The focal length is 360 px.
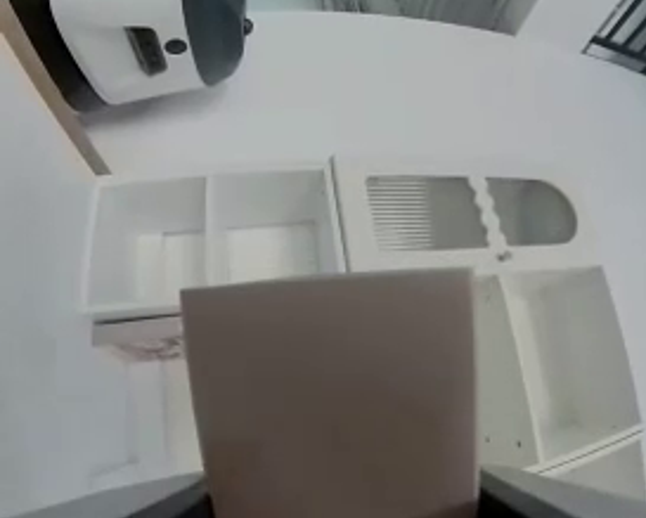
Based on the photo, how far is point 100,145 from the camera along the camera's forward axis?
1045 millimetres

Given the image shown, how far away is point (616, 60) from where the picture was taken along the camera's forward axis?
1833 mm

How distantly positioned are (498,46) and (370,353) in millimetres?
2039

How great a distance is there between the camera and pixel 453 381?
84 mm

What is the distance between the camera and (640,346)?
924 millimetres

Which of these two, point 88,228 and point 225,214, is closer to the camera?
point 88,228

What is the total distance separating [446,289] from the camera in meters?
0.086

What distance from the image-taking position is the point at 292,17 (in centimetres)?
142.7

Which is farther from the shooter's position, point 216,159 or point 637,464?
point 216,159

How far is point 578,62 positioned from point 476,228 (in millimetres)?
1835

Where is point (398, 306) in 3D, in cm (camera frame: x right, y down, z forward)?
(1.9, 1.2, 8.6)

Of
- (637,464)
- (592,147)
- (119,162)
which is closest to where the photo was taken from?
(637,464)

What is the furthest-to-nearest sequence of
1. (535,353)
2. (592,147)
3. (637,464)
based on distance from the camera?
(592,147), (535,353), (637,464)

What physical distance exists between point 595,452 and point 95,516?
872 mm

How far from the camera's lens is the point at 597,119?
4.699ft

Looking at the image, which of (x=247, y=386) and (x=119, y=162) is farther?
(x=119, y=162)

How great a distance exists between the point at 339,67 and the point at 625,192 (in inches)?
51.27

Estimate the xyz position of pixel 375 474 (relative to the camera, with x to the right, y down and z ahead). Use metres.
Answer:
(0.013, 0.056, 0.082)

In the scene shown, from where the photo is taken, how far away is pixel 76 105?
0.966 meters

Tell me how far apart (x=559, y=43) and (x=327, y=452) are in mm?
2507

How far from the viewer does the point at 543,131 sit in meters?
1.305

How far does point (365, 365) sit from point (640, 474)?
0.985 m

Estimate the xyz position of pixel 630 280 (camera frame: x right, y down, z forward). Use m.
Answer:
(1.119, 0.053, 1.036)
